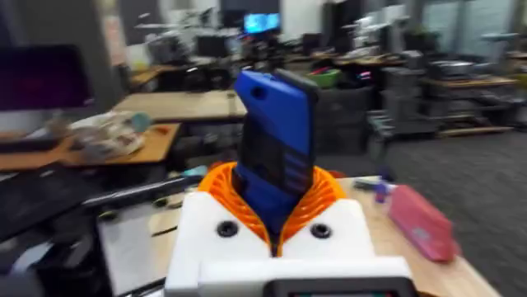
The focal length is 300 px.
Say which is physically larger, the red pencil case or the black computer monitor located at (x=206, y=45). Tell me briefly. Going with the black computer monitor.
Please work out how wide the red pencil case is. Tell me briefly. Approximately 0.106 metres.
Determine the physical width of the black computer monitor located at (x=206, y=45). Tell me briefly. Probably around 0.291 metres.
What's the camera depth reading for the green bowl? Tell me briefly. It's roughly 2.287 metres from the lens.
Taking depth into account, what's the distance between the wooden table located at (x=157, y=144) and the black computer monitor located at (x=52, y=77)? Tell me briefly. They're about 0.654 metres apart.
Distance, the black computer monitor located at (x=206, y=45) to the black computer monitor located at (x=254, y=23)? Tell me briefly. Roughly 1.312 metres in a straight line.
